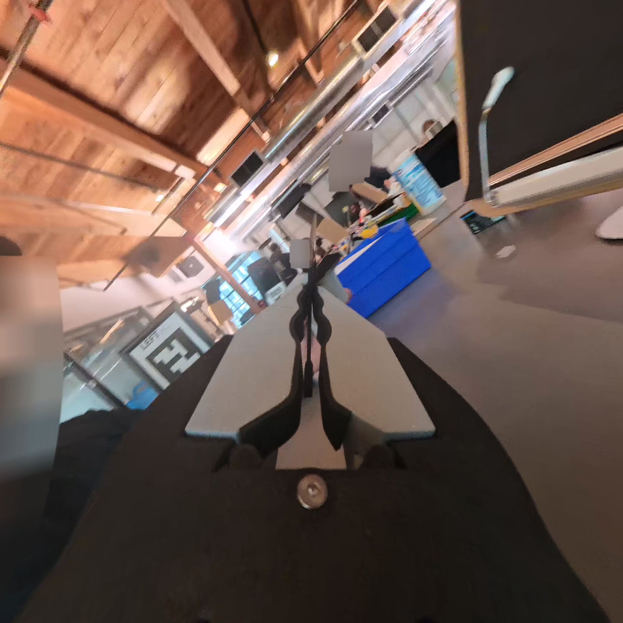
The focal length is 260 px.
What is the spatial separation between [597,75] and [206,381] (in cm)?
24.9

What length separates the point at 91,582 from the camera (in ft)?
0.129

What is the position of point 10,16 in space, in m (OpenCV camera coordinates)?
(-1.983, -1.946, 1.722)

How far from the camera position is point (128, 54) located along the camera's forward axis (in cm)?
241.5

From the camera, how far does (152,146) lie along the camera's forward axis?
3.141 metres

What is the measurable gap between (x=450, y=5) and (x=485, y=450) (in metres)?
7.713

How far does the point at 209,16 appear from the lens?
2.660 metres

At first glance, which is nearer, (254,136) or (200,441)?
(200,441)

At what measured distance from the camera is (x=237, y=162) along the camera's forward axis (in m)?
4.959

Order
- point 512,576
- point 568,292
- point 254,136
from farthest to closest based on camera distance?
point 254,136, point 568,292, point 512,576

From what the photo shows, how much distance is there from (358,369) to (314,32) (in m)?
4.876

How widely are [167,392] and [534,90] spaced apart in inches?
11.12

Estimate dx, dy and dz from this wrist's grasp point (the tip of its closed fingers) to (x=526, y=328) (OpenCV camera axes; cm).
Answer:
(17.2, 2.8, 5.6)

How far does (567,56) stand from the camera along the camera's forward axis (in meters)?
0.156

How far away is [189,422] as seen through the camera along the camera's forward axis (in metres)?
0.066

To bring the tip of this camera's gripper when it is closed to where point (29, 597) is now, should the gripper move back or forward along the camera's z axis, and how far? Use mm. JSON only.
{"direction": "forward", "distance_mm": 117}

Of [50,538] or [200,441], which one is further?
[50,538]

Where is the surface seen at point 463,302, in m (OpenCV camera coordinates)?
(0.178, -0.010, 0.305)

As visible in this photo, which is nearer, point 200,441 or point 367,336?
point 200,441

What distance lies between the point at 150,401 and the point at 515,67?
2.238 m

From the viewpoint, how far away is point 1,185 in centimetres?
255.8

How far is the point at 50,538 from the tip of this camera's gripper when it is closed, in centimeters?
45.7

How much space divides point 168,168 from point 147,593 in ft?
14.269

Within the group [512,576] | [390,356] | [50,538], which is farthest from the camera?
[50,538]

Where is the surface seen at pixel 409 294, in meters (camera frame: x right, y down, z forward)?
(0.169, -0.029, 0.451)

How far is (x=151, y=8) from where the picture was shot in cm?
226.4

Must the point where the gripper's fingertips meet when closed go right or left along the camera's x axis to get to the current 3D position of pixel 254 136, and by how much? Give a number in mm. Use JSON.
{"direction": "left", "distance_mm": 1033}
